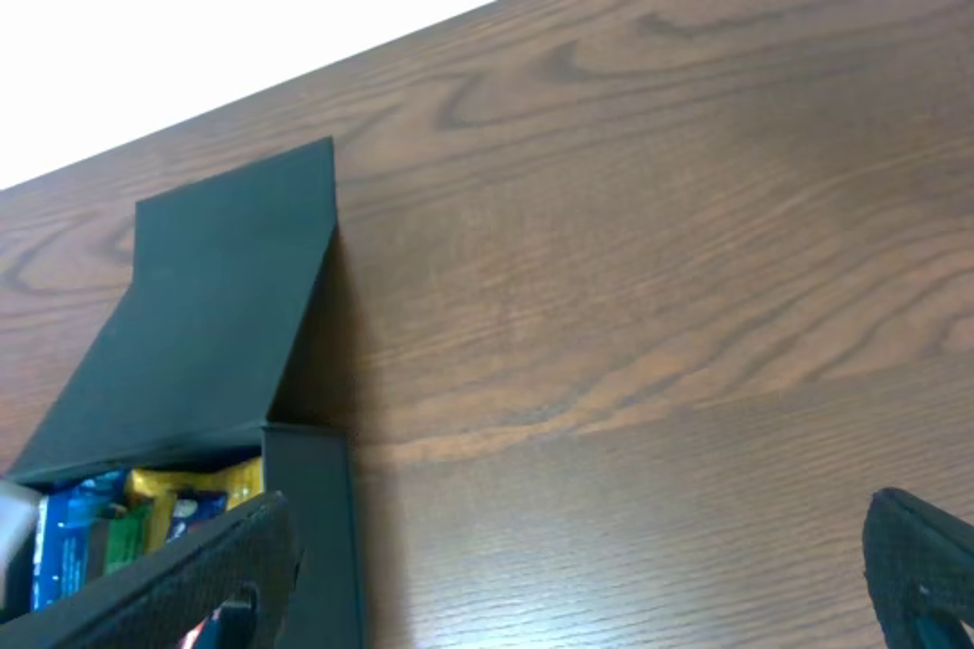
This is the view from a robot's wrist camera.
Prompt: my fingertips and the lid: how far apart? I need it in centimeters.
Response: 39.3

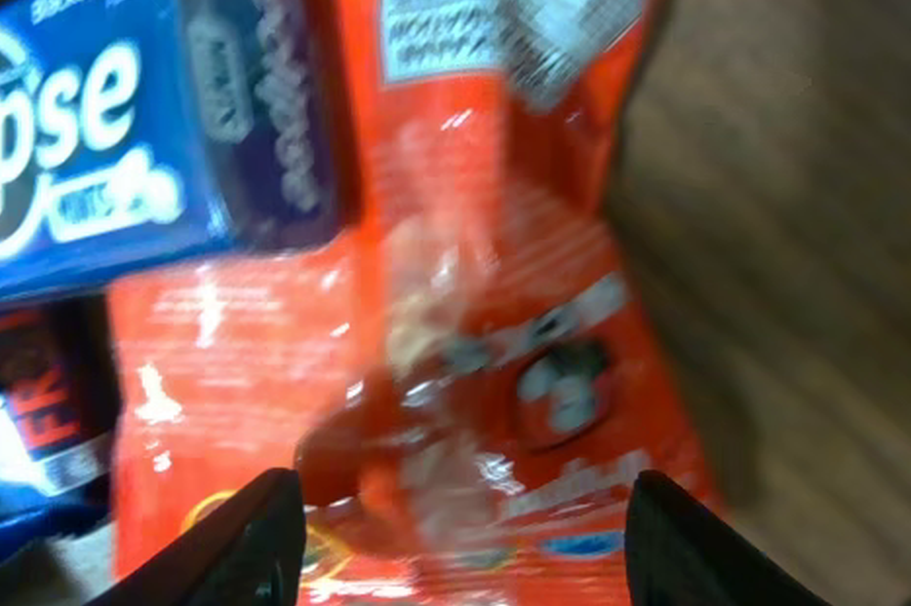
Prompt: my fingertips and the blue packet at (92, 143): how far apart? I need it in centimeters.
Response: 6.9

